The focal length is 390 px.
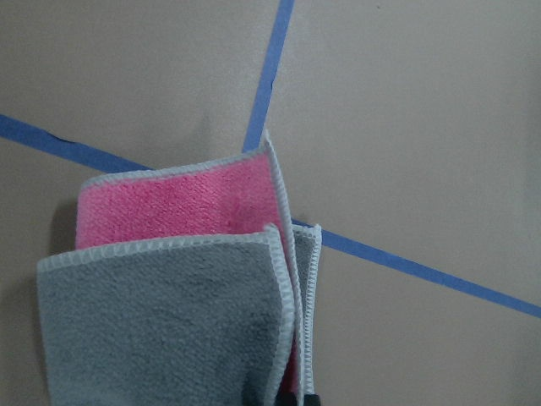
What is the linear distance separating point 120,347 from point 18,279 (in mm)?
58

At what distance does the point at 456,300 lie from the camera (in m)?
0.307

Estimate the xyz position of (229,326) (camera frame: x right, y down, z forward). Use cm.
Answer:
(-1.8, 5.4, 17.2)

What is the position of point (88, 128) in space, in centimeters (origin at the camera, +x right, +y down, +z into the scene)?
(-9.2, -3.8, 19.8)

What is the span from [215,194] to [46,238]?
8.2 cm

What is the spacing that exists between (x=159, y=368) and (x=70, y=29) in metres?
0.170

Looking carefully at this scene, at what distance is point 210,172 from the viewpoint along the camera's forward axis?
0.658 ft

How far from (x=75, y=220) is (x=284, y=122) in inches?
5.29

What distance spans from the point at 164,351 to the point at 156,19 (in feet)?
0.574

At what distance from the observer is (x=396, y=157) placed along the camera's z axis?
29.3 cm

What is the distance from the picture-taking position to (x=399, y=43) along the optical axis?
0.306 meters

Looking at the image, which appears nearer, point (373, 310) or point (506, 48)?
point (373, 310)

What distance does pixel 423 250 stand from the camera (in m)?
0.296

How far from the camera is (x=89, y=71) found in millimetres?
200

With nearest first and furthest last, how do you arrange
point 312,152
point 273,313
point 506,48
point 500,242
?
point 273,313 → point 312,152 → point 500,242 → point 506,48

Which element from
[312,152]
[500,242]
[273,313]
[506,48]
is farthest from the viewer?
[506,48]

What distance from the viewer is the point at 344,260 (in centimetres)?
26.0

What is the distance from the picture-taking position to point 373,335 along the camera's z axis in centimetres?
26.6

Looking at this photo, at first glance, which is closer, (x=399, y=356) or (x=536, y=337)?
(x=399, y=356)

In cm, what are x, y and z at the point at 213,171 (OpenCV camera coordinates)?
(-2.9, -1.7, 20.1)

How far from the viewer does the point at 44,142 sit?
0.618 feet

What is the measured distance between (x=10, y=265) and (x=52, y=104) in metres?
0.079

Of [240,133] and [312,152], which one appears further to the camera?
[312,152]
